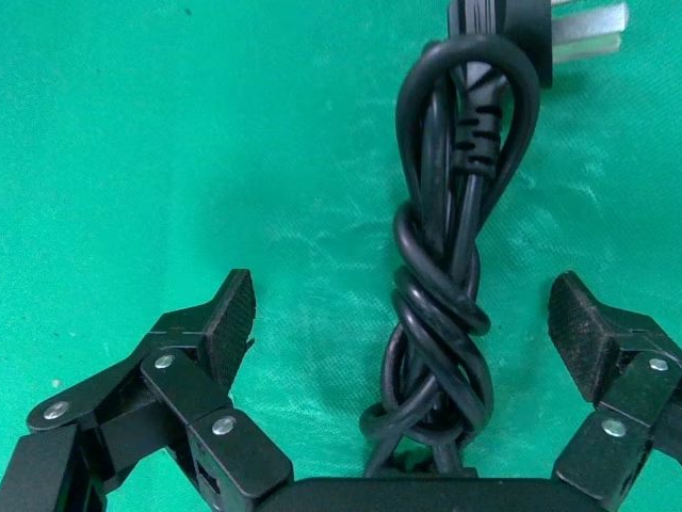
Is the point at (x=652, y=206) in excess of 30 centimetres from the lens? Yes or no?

No

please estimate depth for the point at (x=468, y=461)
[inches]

Around 6.5 inches.

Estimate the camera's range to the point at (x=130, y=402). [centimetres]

It's about 10.3 centimetres away.

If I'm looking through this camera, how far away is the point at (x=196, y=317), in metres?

Roughly 0.131 metres.

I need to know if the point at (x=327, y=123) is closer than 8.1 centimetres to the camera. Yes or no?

No

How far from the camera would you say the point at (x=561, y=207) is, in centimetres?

I'd estimate 14.5 centimetres.

